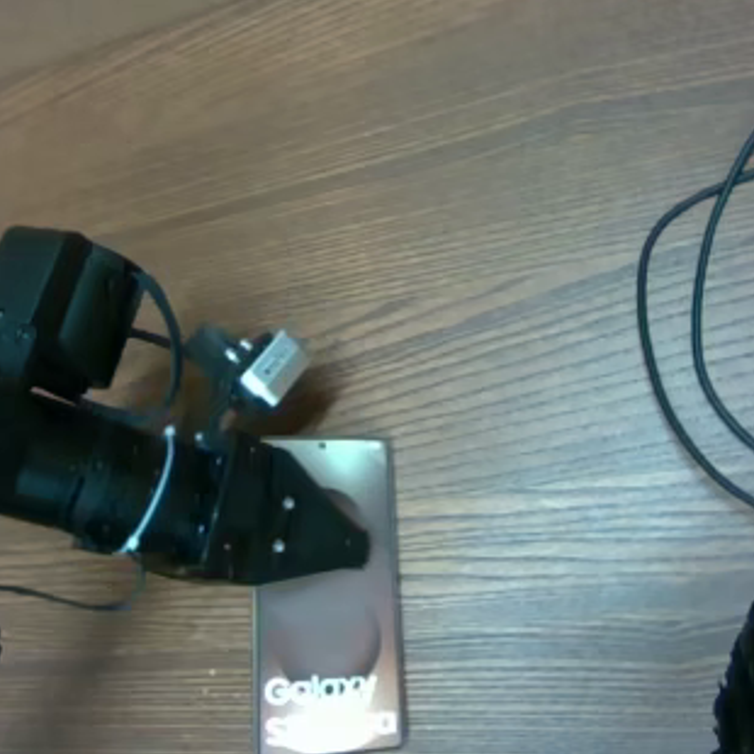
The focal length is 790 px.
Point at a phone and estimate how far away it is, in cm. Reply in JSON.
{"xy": [329, 616], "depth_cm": 44.1}
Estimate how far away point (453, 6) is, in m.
0.522
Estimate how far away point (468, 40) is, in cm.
51.2
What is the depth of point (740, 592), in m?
0.381
